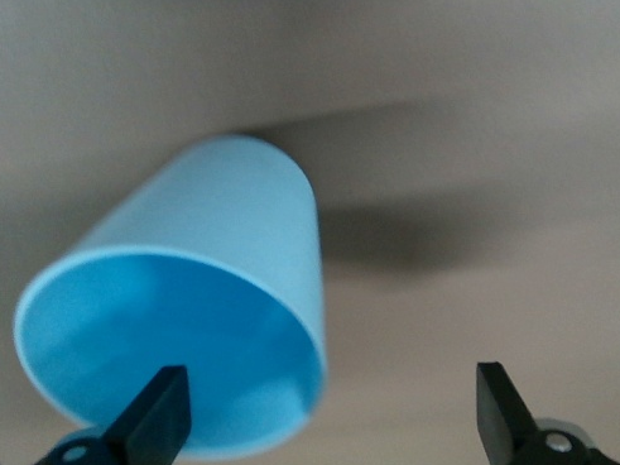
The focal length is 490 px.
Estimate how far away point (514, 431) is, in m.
0.113
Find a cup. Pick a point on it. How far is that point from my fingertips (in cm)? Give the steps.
Where the fingertips would meet: pixel (334, 369), depth: about 16.4 cm
Cup: pixel (196, 277), depth: about 18.5 cm
Forward = object depth - fingertip depth = 18.5 - 16.4 = 2.1 cm
Right of the fingertips: about -5.4 cm
Down from the fingertips: about -2.7 cm
Distance = sqrt(forward^2 + right^2 + down^2) = sqrt(2.1^2 + (-5.4)^2 + (-2.7)^2) = 6.4 cm
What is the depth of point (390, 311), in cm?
22.4
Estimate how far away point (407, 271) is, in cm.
21.2
